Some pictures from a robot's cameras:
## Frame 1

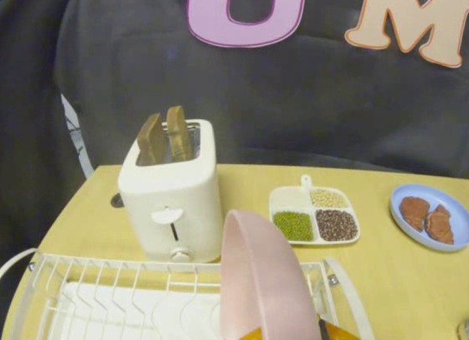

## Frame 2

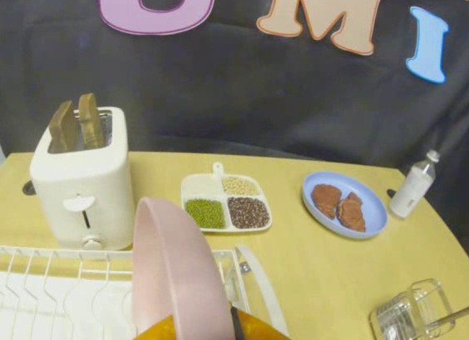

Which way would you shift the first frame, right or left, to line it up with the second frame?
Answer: left
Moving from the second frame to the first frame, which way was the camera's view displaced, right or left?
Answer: left
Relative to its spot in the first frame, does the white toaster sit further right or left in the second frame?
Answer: left
